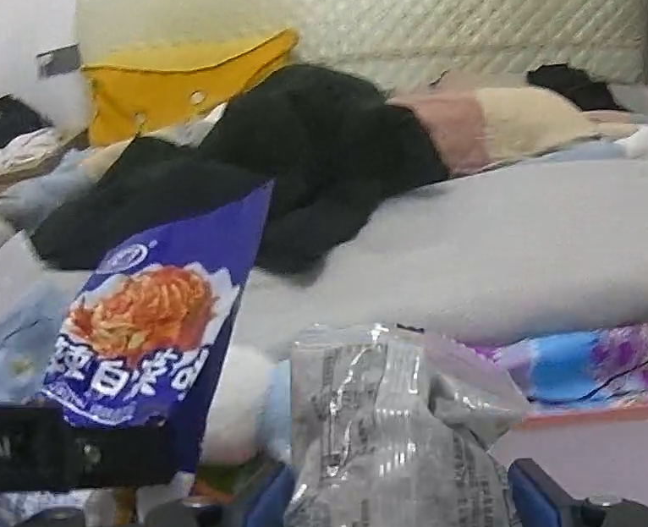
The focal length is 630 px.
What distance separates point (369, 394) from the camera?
About 5.4 inches.

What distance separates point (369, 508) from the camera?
About 4.6 inches.

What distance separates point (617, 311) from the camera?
About 26.2 inches.

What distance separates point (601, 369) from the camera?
About 23.7 inches.

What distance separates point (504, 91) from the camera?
About 48.7 inches.

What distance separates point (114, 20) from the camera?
About 73.4 inches.

